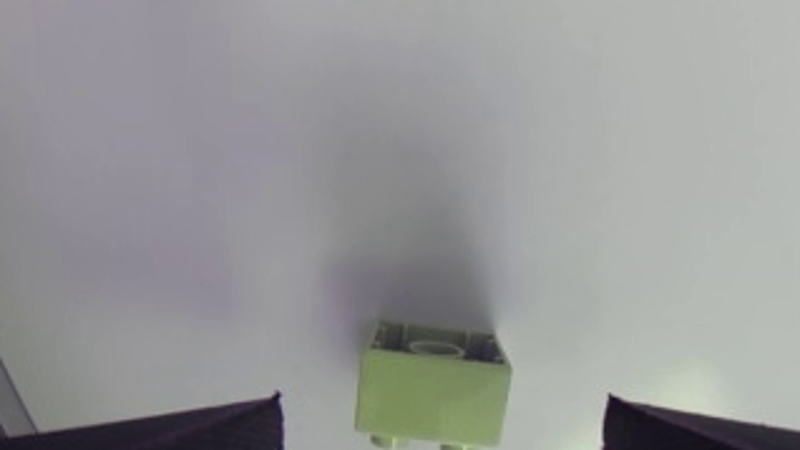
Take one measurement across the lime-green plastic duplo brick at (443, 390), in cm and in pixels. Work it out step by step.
Actual size ≈ 3.1 cm
Endpoints: (361, 379), (506, 399)
Apparent size = √((506 - 361)² + (399 - 379)²) = 146 px
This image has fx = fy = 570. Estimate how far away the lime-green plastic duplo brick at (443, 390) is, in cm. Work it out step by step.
Depth = focal length × actual size / apparent size = 570 × 3.1 / 146 = 12.1 cm
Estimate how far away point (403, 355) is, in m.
0.116
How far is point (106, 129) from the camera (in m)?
0.139
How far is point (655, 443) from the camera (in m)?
0.088
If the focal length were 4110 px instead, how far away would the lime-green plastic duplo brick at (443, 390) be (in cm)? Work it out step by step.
Depth = focal length × actual size / apparent size = 4110 × 3.1 / 146 = 87.3 cm
